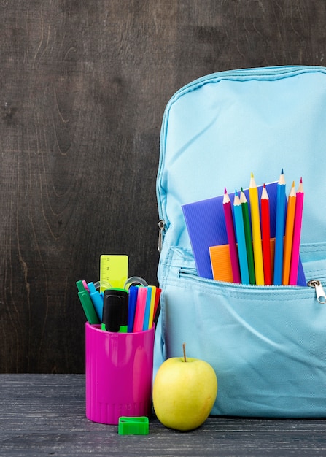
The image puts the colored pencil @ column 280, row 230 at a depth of 99.8 cm.
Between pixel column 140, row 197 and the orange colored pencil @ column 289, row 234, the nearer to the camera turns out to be the orange colored pencil @ column 289, row 234.
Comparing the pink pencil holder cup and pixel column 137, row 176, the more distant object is pixel column 137, row 176.
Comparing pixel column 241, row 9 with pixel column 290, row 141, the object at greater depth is pixel column 241, row 9.
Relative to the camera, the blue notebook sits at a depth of 102.1 cm.
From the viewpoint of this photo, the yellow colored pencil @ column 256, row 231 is 99.9 cm away.
